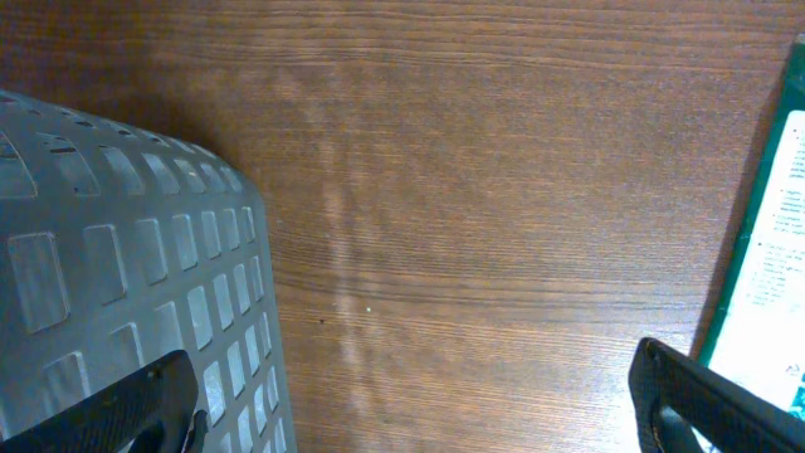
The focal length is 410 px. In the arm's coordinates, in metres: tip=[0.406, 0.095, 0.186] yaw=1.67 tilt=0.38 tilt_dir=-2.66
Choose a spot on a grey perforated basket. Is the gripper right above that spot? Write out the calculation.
Grey perforated basket: at (135, 258)
Spot straight below the gripper: (441, 246)
Error right in the image ≈ -0.107 m
Error up in the image ≈ 0.015 m, after correcting for the viewing angle (in raw pixels, the point is below the landing spot)
Image right, in the arm's axes = (cos(yaw), sin(yaw)) = (cos(1.67), sin(1.67)) = (-0.099, 0.995)
Image up, in the arm's axes = (-sin(yaw), cos(yaw)) = (-0.995, -0.099)
Move = error right × image right + error up × image up = -0.107 × (-0.099, 0.995) + 0.015 × (-0.995, -0.099) = (-0.004, -0.108) m
Target = tip + move = (0.406, 0.095) + (-0.004, -0.108) = (0.402, -0.013) m
Length of the move = √((-0.004)² + (-0.108)²) = 0.108 m
Lined up (within 0.02 m)? 0.108 ≥ 0.02, so no
